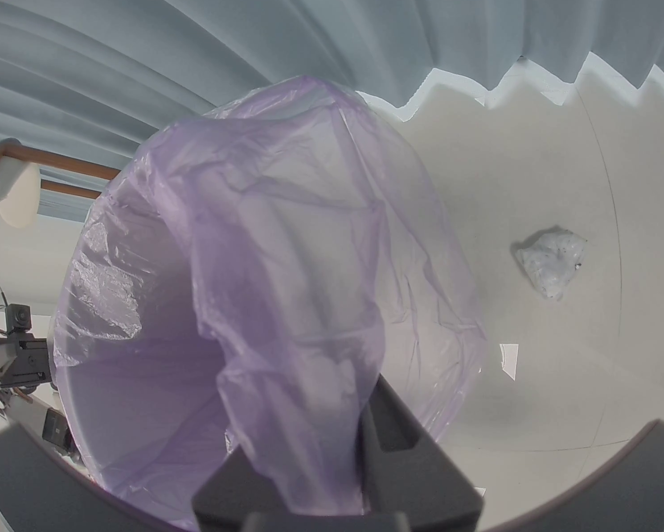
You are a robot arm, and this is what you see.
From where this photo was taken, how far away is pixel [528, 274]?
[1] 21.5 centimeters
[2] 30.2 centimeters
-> 2
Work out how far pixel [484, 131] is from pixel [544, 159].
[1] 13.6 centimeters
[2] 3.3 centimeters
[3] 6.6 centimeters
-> 1
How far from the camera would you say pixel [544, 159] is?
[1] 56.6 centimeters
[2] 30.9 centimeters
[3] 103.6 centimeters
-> 2
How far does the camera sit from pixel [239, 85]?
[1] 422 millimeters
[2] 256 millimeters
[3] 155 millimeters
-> 1
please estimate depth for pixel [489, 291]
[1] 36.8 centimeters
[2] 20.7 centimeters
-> 1
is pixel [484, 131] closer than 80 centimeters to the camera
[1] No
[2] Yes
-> 2
